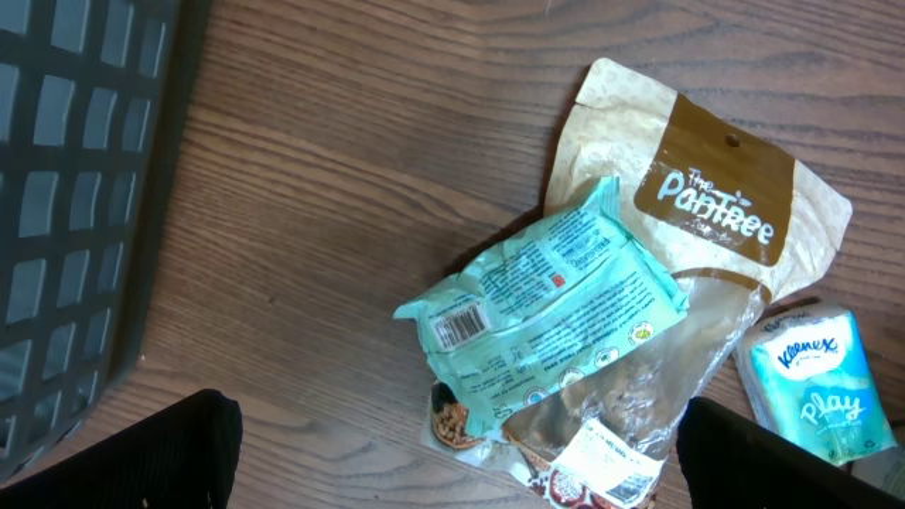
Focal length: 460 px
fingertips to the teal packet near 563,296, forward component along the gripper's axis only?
Around 4.5 inches to go.
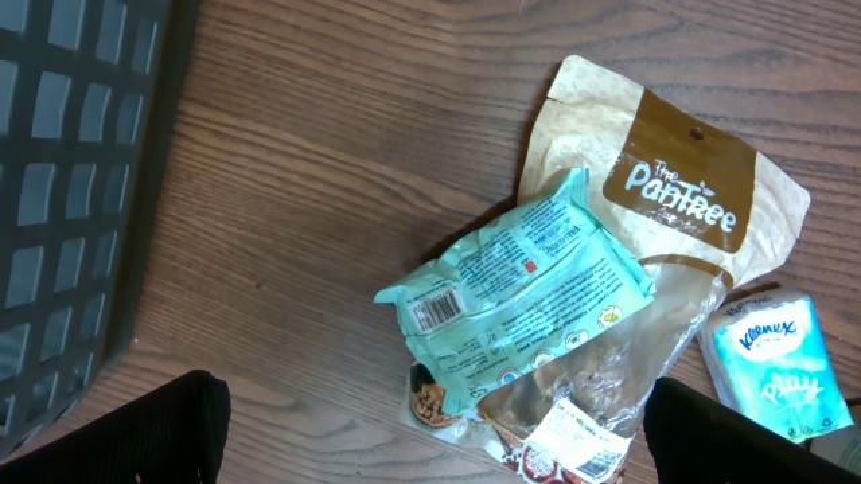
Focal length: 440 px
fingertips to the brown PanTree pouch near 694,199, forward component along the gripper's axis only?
Around 4.9 inches to go.
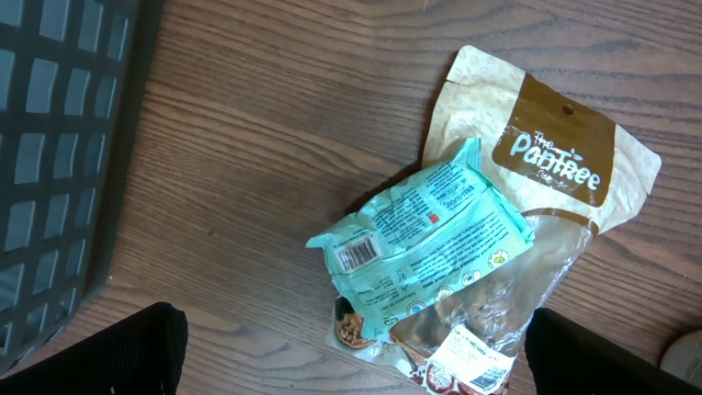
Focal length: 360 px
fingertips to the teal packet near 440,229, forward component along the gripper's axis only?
Around 4.5 inches to go.
